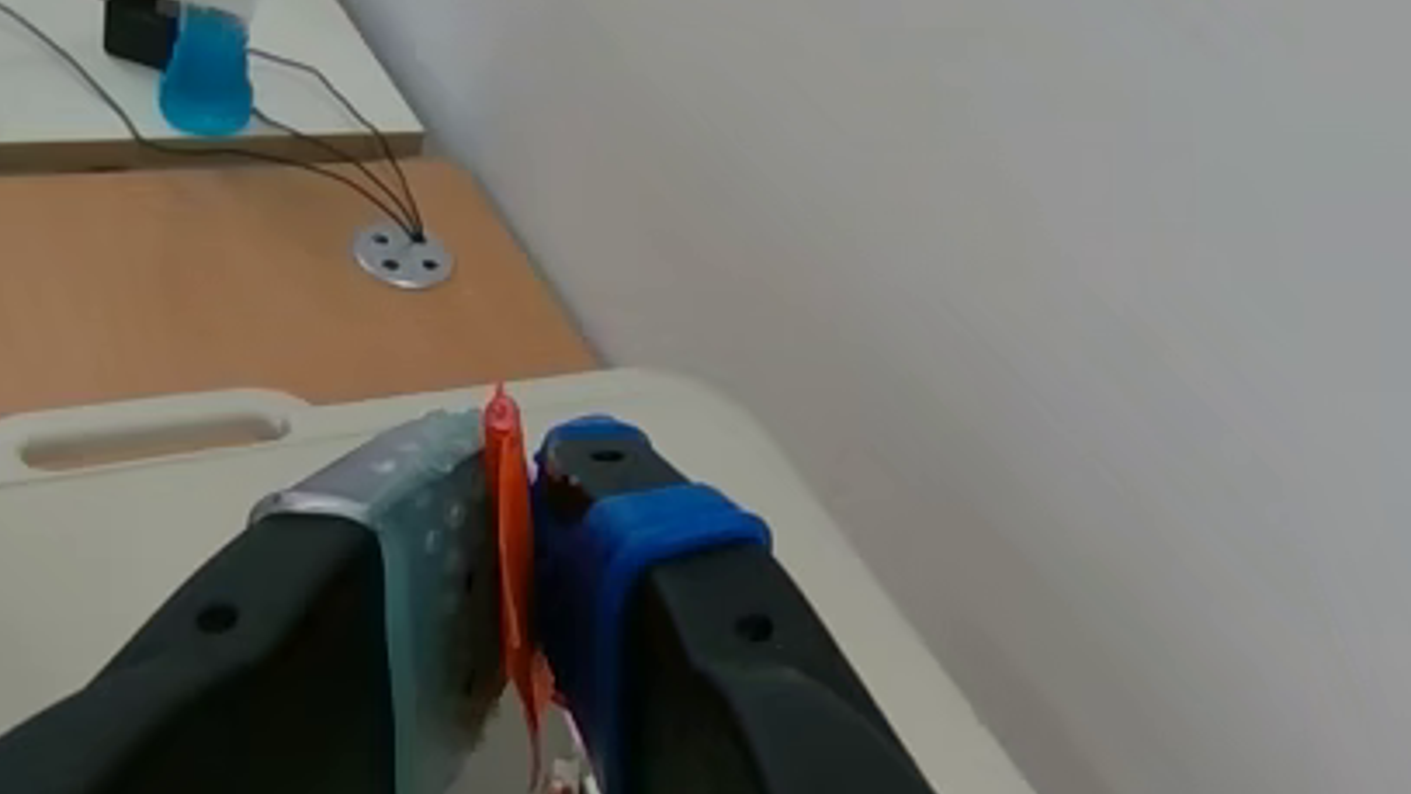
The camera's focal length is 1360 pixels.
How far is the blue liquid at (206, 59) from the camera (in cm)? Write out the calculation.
Real size: about 8.9 cm
Endpoints: (206, 12), (206, 133)
Size in the image = 133 - 12 = 121 px
Depth = focal length * real size / size in the image = 1360 * 8.9 / 121 = 100.0 cm
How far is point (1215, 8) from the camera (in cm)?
57.6
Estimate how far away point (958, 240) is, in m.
0.712
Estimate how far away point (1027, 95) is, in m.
0.660
